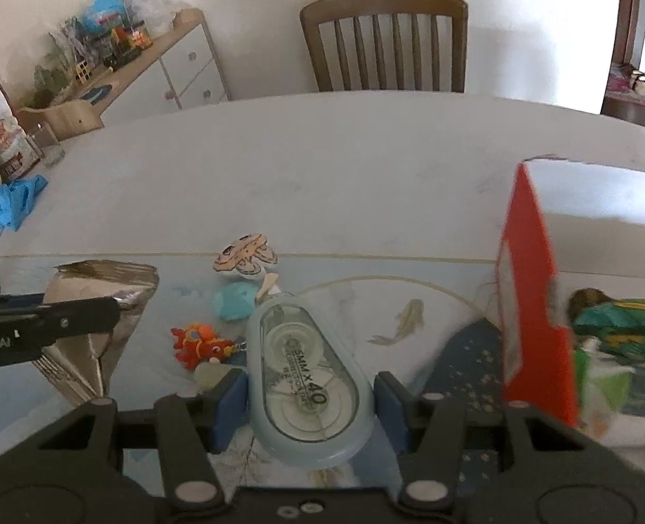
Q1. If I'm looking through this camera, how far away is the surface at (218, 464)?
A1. 23.7 cm

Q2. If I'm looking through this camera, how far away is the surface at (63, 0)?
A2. 79.8 cm

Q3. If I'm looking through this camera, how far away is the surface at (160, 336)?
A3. 31.5 cm

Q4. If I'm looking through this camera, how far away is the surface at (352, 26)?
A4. 95.4 cm

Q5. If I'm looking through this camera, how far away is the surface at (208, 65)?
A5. 107.8 cm

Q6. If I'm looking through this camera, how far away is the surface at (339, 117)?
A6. 47.9 cm

